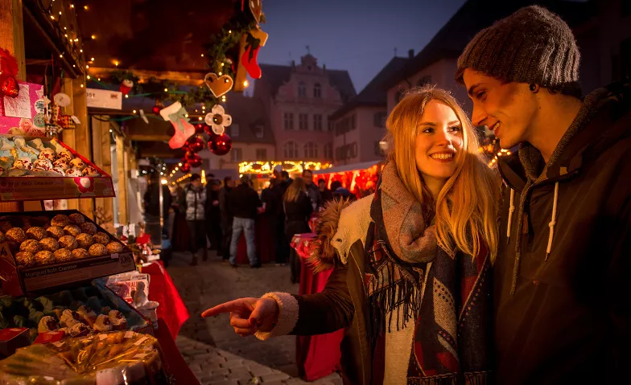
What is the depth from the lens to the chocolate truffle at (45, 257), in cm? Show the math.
Opposite edges: (34, 257), (54, 257)
True size parallel to the image plane ≈ 9.8 cm
Size in the image = 54 − 34 = 20 px
Focal length ≈ 370 px
Distance = focal length × true size ÷ size in the image = 370 × 9.8 ÷ 20 = 181.3 cm
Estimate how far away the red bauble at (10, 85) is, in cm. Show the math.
Opposite edges: (10, 76), (10, 97)
True size parallel to the image plane ≈ 10.0 cm
Size in the image = 97 − 76 = 21 px
Distance = focal length × true size ÷ size in the image = 370 × 10.0 ÷ 21 = 176.2 cm
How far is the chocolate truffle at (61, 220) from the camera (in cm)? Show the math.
Opposite edges: (50, 221), (70, 221)
True size parallel to the image plane ≈ 11.3 cm
Size in the image = 70 − 50 = 20 px
Distance = focal length × true size ÷ size in the image = 370 × 11.3 ÷ 20 = 209.1 cm
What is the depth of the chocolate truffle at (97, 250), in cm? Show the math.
Opposite edges: (87, 250), (107, 250)
True size parallel to the image plane ≈ 10.3 cm
Size in the image = 107 − 87 = 20 px
Distance = focal length × true size ÷ size in the image = 370 × 10.3 ÷ 20 = 190.6 cm
